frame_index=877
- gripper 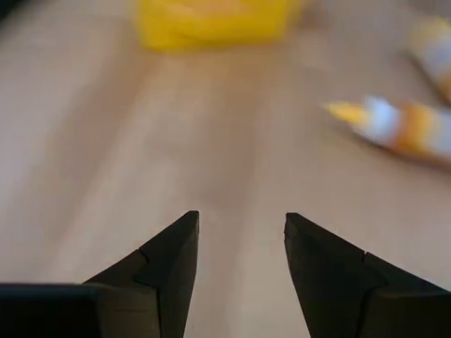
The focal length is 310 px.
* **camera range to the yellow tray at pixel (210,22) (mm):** 254
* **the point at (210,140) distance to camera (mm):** 214
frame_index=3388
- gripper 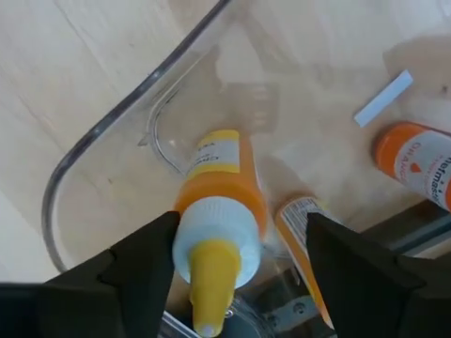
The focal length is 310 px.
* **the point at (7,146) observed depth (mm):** 166
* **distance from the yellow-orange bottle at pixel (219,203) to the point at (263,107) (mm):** 99
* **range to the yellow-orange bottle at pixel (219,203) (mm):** 94
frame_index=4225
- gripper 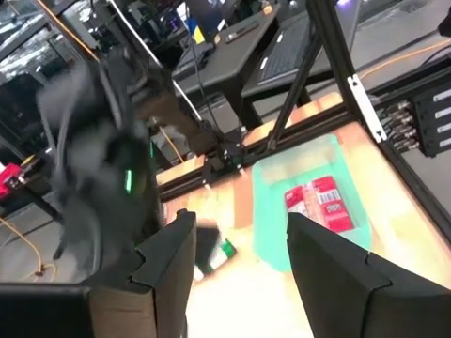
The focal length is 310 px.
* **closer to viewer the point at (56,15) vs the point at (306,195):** point at (306,195)
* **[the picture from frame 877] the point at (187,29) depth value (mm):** 254
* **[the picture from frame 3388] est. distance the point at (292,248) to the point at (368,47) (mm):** 121
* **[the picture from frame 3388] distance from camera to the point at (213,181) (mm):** 103
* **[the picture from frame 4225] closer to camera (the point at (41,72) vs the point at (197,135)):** point at (197,135)
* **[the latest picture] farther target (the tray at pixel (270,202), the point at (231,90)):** point at (231,90)
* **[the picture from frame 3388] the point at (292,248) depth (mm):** 173
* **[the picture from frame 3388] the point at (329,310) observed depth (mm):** 89
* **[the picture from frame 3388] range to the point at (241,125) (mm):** 180
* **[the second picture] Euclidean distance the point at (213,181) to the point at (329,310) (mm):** 52
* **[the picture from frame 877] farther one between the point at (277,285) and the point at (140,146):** point at (140,146)
